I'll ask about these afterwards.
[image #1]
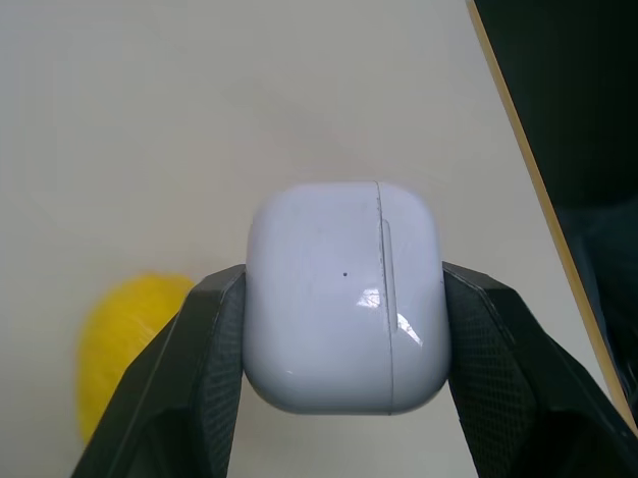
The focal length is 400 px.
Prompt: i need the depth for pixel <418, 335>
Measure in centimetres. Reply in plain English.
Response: From the lens, pixel <418, 335> is about 8.1 centimeters away.

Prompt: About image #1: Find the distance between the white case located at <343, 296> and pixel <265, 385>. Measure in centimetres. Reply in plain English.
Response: The straight-line distance between the white case located at <343, 296> and pixel <265, 385> is 2.4 centimeters.

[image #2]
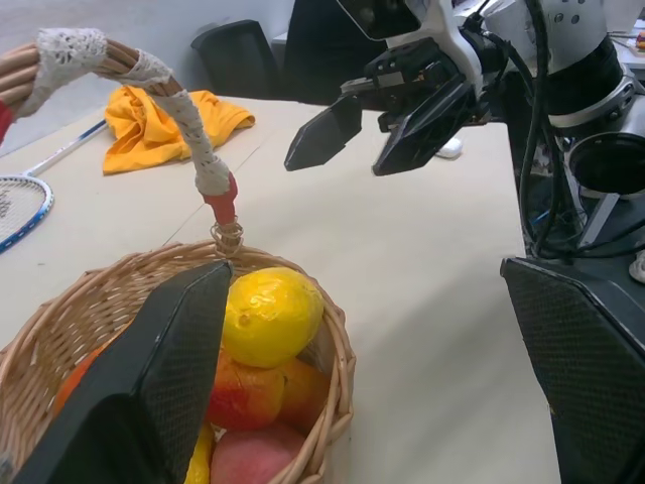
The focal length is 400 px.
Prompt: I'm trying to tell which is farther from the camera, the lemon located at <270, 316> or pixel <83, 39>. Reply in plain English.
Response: Of the lemon located at <270, 316> and pixel <83, 39>, the one sitting further away is the lemon located at <270, 316>.

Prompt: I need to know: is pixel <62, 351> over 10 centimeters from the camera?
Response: Yes

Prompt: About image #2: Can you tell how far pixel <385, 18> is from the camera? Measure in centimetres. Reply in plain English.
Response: The distance from the camera to pixel <385, 18> is 21.6 centimeters.

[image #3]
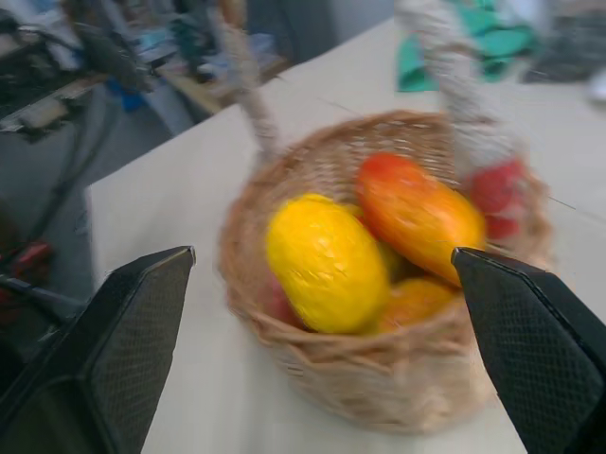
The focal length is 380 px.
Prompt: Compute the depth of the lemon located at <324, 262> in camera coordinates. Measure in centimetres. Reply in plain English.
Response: By my estimate, the lemon located at <324, 262> is 19.0 centimeters from the camera.

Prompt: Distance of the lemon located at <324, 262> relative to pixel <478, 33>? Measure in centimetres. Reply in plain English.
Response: The vector from pixel <478, 33> to the lemon located at <324, 262> has a length of 49.9 centimeters.

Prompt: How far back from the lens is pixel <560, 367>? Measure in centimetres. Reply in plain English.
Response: Pixel <560, 367> is at a depth of 6.1 centimeters.

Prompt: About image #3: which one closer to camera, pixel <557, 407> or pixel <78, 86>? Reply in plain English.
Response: Checking pixel <557, 407> against pixel <78, 86>, the one with less depth is pixel <557, 407>.

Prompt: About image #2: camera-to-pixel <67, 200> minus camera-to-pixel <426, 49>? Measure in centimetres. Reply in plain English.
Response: Subtracting the depth of pixel <426, 49> from that of pixel <67, 200> gives 31.8 centimeters.

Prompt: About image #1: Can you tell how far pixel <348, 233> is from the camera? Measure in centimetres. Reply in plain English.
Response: The camera depth at pixel <348, 233> is 9.2 centimeters.

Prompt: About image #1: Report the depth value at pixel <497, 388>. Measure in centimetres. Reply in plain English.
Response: Pixel <497, 388> sits 6.6 centimeters from the camera.

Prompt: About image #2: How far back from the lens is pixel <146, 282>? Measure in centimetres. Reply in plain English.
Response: Relative to the camera, pixel <146, 282> sits at a depth of 29.6 centimeters.

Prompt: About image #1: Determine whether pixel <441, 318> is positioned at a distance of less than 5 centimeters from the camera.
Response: No

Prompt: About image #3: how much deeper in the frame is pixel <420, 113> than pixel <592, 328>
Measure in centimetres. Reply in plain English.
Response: Relative to pixel <592, 328>, pixel <420, 113> is further back by 21.1 centimeters.

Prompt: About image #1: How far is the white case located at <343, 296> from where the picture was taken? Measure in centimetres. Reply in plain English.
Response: The camera is separated from the white case located at <343, 296> by 8.5 centimeters.

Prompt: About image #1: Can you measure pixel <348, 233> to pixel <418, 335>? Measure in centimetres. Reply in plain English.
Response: A string stretched from pixel <348, 233> to pixel <418, 335> would measure 2.7 centimeters.

